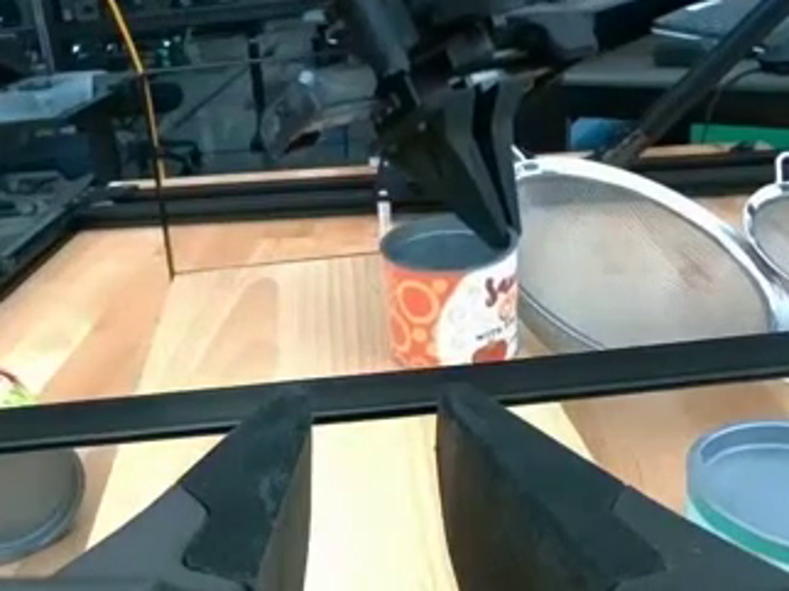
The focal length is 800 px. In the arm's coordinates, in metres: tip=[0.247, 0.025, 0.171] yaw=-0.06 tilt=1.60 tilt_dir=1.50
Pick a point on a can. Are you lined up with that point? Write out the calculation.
Can: pixel (449, 275)
Going straight down, the gripper lands: below the picture
Gap right in the picture ≈ 0.058 m
Gap up in the picture ≈ 0.267 m
Picture right, in the arm's axes = (cos(yaw), sin(yaw)) = (cos(-0.06), sin(-0.06)) = (0.998, -0.060)
Picture up, in the arm's axes = (-sin(yaw), cos(yaw)) = (0.060, 0.998)
Move = gap right × picture right + gap up × picture up = 0.058 × (0.998, -0.060) + 0.267 × (0.060, 0.998) = (0.074, 0.263) m
Goal = tip + move = (0.247, 0.025) + (0.074, 0.263) = (0.321, 0.288) m
Length of the move = √(0.074² + 0.263²) = 0.273 m
Lined up (within 0.02 m)? 0.273 ≥ 0.02, so no
